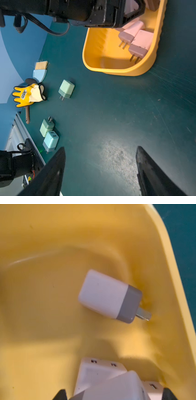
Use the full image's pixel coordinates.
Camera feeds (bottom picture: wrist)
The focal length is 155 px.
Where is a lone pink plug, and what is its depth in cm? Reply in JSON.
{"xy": [109, 295], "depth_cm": 12.2}
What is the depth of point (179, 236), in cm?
16.7
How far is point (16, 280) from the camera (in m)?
0.142
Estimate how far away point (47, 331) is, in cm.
14.5
